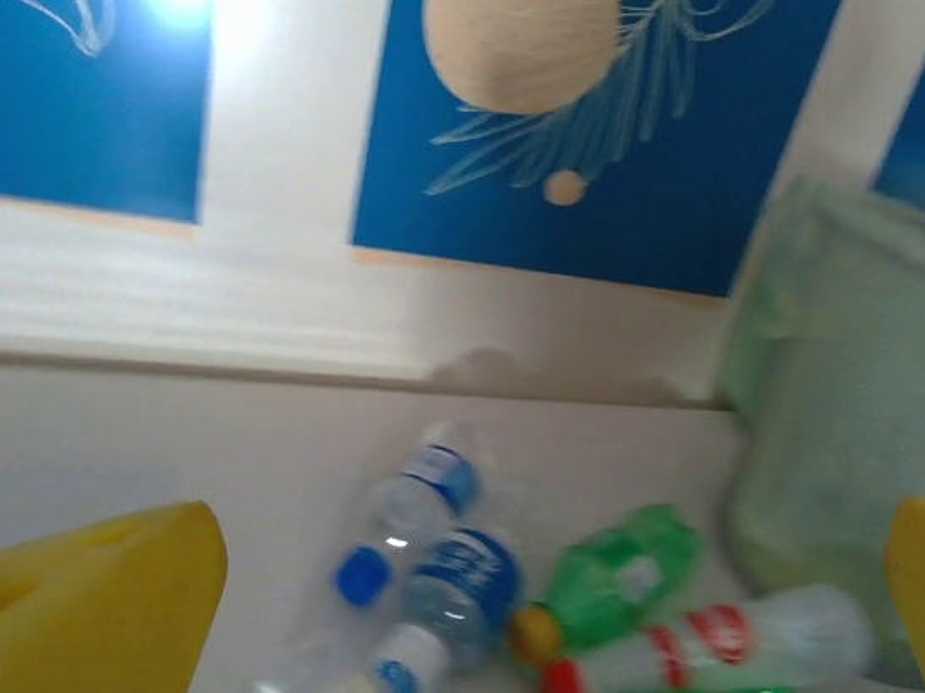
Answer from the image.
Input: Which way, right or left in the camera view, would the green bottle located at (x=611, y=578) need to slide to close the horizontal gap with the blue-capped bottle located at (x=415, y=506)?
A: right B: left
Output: B
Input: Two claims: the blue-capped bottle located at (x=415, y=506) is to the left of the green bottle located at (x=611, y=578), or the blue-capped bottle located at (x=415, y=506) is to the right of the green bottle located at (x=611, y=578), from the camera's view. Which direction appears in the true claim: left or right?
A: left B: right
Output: A
